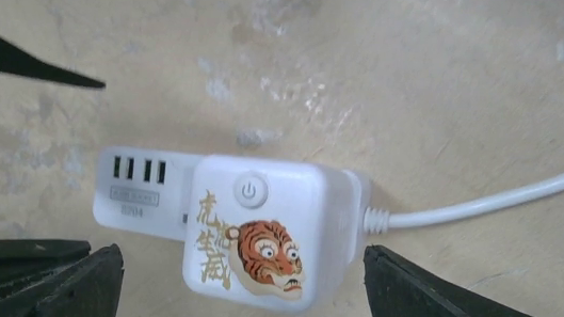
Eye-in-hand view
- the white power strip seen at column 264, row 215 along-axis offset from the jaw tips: 2.7 centimeters
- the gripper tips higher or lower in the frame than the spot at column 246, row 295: higher
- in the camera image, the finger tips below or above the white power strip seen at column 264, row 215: below
